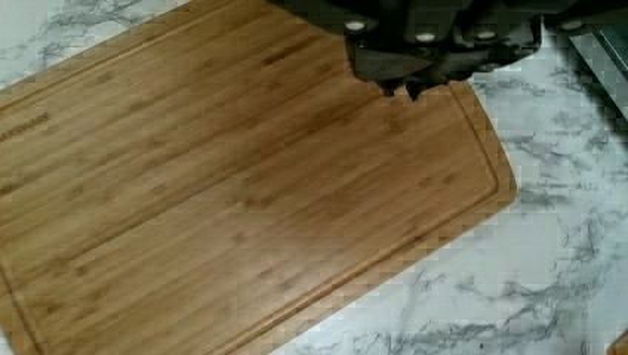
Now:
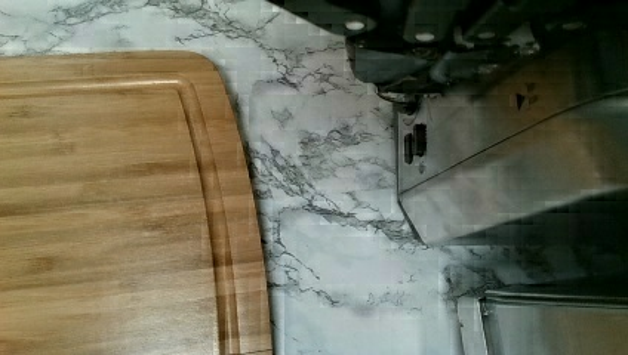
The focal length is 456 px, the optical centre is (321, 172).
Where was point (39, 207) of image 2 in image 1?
[305, 43]
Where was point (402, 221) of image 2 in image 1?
out of view
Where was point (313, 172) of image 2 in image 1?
out of view
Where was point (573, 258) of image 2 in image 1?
out of view
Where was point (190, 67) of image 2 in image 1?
out of view
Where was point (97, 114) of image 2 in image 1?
out of view
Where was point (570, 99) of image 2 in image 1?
out of view
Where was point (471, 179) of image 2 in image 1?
out of view
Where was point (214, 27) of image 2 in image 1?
out of view
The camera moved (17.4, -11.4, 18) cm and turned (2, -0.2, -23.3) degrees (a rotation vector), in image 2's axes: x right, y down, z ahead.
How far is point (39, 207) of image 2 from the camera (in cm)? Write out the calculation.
Match in image 1: (305, 43)
Lens distortion: small
Without the rotation = (305, 43) rotated by (-2, 0.2, 23.3) degrees = (355, 64)
Shift in x = 355 − 39 = 316 px
Pixels from centre = 355 − 321 = 34 px
Depth = (focal length × move right − pixels from centre × move ahead) ÷ shift = (456 × 17.4 − 34 × 18) ÷ 316 = (7934.4 − 612) ÷ 316 = 7322.4 ÷ 316 = 23.2 cm
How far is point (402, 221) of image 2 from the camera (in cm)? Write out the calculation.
Match in image 1: out of view, so can't triangulate
Depth by eye ≈ 27.6 cm
